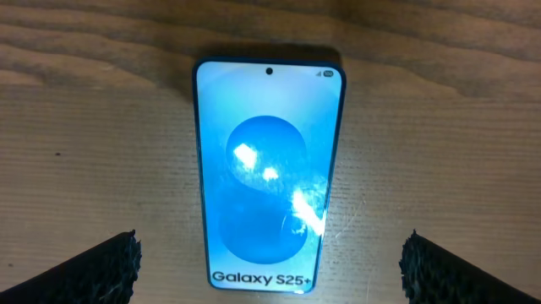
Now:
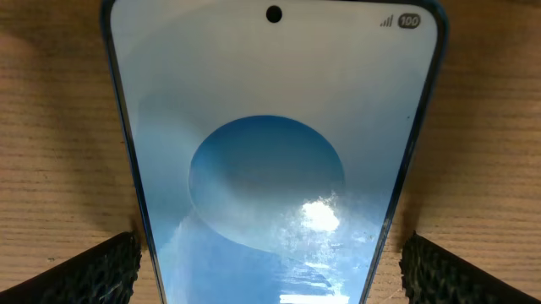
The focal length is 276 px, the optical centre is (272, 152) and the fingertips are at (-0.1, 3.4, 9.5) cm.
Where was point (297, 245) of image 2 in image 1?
[283, 188]
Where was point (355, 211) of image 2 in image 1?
[312, 168]
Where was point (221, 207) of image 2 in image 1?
[242, 163]
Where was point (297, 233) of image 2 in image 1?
[282, 180]
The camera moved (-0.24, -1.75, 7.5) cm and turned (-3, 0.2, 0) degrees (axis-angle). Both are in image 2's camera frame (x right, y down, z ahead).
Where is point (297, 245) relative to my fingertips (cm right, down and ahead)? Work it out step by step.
Match in image 1: (283, 188)
Lens distortion: small
With the camera's turn undone = (283, 188) rotated by (3, -0.2, 0) degrees = (282, 173)
Disparity in y = 173 - 245 = -72 px
Pixels from centre = 173 - 152 = 21 px
Depth = (focal length × move down - pixels from centre × move ahead) / disparity = (276 × (-1.75) - 21 × 7.5) / (-72) = (-483 - 157.5) / (-72) = -640.5 / (-72) = 8.9 cm
Right of the camera = (x - centre x) × depth / focal length = (297 - 272) × 8.9 / 276 = 0.8 cm
Down from the camera = (y - centre y) × depth / focal length = (245 - 152) × 8.9 / 276 = 3.0 cm
Offset = (right, down, depth) - fingertips = (0.8, 3.0, 8.9) - (-0.1, 3.4, 9.5) = (0.9, -0.4, -0.6) cm
Would closing now pinch that exact spot? yes
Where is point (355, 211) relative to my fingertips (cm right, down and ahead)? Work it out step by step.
Match in image 1: (312, 168)
Lens distortion: small
With the camera's turn undone = (312, 168) rotated by (3, -0.2, 0) degrees = (311, 154)
Disparity in y = 154 - 211 = -57 px
Pixels from centre = 154 - 152 = 2 px
Depth = (focal length × move down - pixels from centre × move ahead) / disparity = (276 × (-1.75) - 2 × 7.5) / (-57) = (-483 - 15) / (-57) = -498 / (-57) = 8.7 cm
Right of the camera = (x - centre x) × depth / focal length = (355 - 272) × 8.7 / 276 = 2.6 cm
Down from the camera = (y - centre y) × depth / focal length = (211 - 152) × 8.7 / 276 = 1.9 cm
Offset = (right, down, depth) - fingertips = (2.6, 1.9, 8.7) - (-0.1, 3.4, 9.5) = (2.7, -1.5, -0.8) cm
Would closing now pinch that exact spot? maybe
